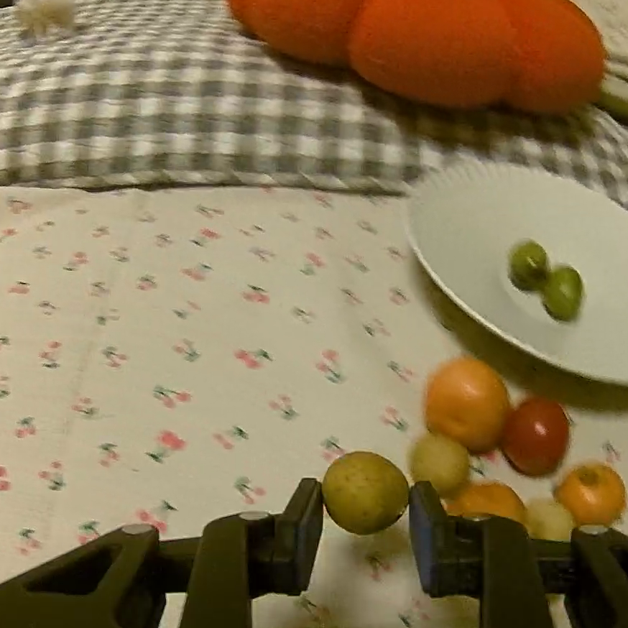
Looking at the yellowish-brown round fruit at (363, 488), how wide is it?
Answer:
Roughly 0.024 m
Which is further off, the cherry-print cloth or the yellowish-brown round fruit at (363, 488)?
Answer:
The cherry-print cloth
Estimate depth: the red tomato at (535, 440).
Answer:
Roughly 0.241 m
